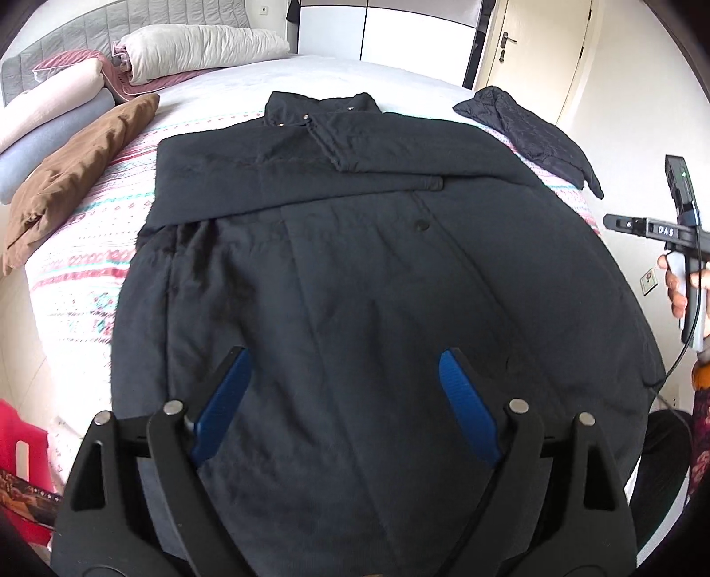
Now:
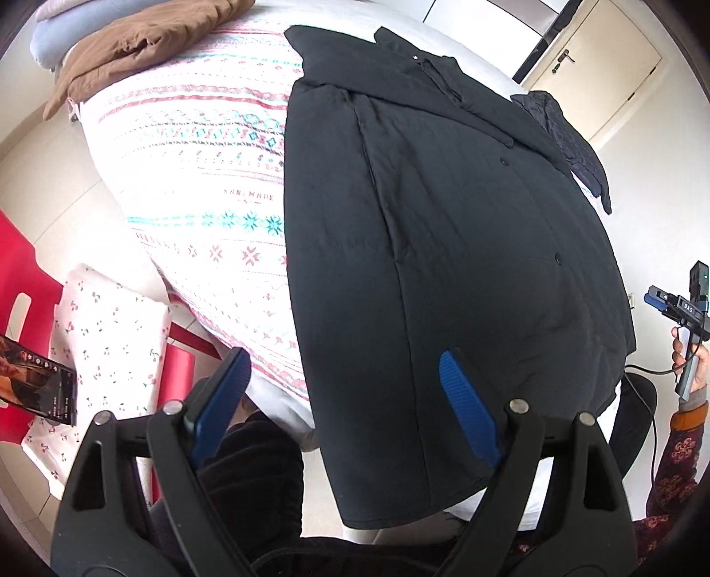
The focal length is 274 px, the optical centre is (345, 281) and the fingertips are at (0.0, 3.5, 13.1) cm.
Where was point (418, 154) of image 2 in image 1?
[259, 292]
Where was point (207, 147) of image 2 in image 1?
[74, 345]
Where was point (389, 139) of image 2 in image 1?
[203, 298]
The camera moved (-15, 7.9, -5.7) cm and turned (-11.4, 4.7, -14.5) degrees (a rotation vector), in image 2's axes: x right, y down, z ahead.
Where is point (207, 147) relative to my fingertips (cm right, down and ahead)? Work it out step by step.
Same point in image 1: (74, 345)
Lens distortion: too large to triangulate
Depth by eye ~ 19.5 cm
Right of the camera ~ -11.9 cm
Down from the camera ~ -11.7 cm
From the fingertips = (right, down, depth) - fingertips = (-11.9, -11.7, 19.5) - (0.0, 3.5, 13.1) = (-11.9, -15.2, 6.4) cm
Would the fingertips close on that exact spot? no
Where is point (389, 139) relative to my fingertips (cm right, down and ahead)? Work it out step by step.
Same point in image 1: (203, 298)
Lens distortion: too large to triangulate
Depth by eye ~ 22.1 cm
Right of the camera ~ 4.0 cm
Down from the camera ~ -12.9 cm
From the fingertips = (right, down, depth) - fingertips = (4.0, -12.9, 22.1) - (0.0, 3.5, 13.1) = (4.0, -16.4, 9.0) cm
Would the fingertips close on that exact spot? no
